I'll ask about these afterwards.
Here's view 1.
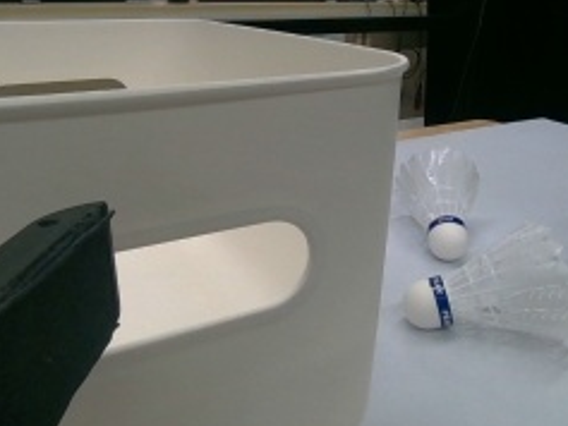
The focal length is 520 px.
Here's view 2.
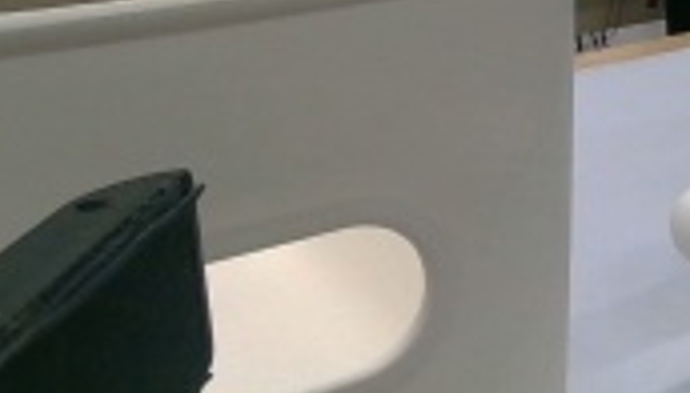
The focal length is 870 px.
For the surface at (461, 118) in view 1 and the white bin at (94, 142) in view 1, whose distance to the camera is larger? I'd go with the surface at (461, 118) in view 1.
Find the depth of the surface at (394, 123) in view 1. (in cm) The depth is 15.4 centimetres.
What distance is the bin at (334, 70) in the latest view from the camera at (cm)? Its depth is about 12.4 centimetres.
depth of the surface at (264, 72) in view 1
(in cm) I'd estimate 25.5 centimetres.
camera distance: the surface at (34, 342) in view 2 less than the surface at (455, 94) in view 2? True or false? true
